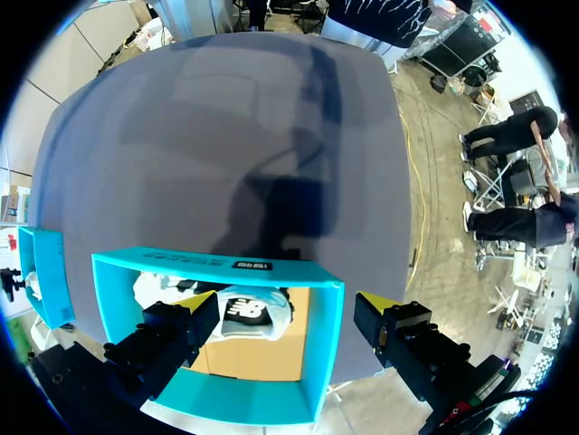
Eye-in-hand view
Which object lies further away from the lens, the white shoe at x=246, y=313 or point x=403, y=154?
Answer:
point x=403, y=154
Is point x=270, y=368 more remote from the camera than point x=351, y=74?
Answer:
no
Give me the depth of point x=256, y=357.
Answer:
approximately 32.5 centimetres
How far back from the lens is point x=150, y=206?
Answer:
approximately 31.9 centimetres
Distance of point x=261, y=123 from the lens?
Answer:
approximately 35.0 centimetres
